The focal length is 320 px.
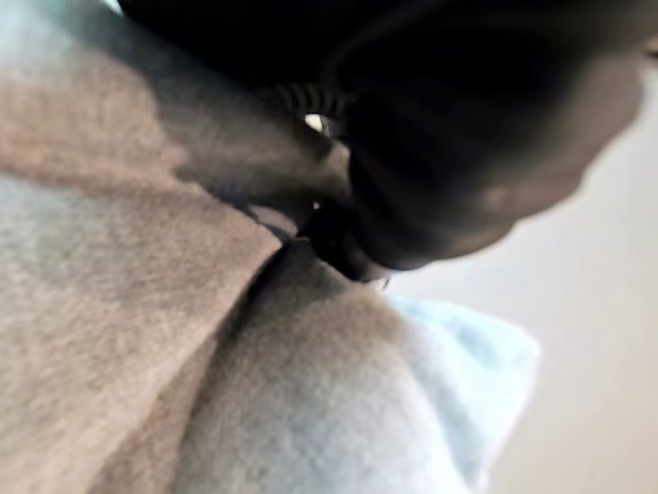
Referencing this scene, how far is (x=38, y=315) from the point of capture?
0.052 metres

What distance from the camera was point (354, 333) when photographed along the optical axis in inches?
2.83

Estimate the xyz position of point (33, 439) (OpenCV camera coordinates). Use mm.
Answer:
(-44, 26, 47)

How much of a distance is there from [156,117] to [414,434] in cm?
8.4

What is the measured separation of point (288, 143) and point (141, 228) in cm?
3.6

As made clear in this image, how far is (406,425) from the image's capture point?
0.066m

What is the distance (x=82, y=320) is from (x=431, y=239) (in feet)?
0.219

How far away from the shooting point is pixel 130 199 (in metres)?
0.065

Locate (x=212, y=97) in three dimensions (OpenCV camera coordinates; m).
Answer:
(-0.027, -0.036, 0.070)

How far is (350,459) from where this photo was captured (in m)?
0.061

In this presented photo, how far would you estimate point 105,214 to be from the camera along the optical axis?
62 millimetres

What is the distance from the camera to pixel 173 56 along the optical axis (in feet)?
0.219

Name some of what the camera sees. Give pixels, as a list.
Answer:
- grey fabric (257, 390)

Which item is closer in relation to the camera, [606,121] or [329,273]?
[606,121]

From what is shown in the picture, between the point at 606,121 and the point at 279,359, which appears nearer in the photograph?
the point at 606,121

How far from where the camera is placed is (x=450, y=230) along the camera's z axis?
65mm

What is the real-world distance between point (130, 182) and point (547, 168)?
0.255 ft
